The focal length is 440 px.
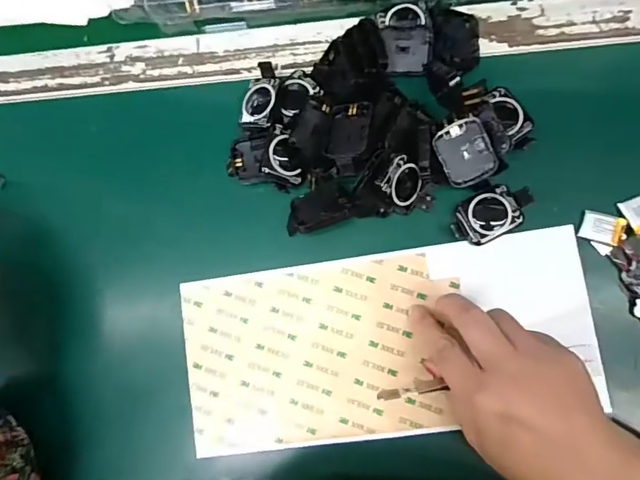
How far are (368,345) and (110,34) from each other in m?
0.330

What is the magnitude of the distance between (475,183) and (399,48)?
115mm

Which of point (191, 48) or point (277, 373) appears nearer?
point (277, 373)

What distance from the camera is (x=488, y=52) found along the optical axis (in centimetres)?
32.7

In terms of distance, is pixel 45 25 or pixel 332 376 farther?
pixel 45 25

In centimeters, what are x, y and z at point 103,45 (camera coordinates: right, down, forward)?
(-17.6, -15.7, 37.0)

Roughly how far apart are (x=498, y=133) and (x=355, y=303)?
5.91 inches

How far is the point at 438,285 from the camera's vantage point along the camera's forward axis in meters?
0.309

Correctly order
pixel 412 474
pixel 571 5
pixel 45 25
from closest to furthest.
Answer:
pixel 412 474
pixel 571 5
pixel 45 25

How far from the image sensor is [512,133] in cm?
31.1

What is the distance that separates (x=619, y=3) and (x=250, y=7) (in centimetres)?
26.8

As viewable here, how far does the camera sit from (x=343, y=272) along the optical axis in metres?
0.316

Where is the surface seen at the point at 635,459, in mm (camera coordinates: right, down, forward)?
(172, 120, 236)

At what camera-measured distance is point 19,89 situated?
37.6 cm

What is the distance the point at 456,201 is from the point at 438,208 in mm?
13

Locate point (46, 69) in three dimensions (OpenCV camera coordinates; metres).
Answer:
(-0.224, -0.139, 0.372)

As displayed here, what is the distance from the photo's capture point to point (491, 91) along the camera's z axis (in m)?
0.316

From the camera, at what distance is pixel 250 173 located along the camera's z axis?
33.0 centimetres

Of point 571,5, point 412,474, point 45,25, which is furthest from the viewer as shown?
point 45,25

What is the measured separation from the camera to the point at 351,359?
0.306 meters

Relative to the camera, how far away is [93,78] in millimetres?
365

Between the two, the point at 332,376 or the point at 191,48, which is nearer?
the point at 332,376

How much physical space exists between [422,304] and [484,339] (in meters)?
0.064
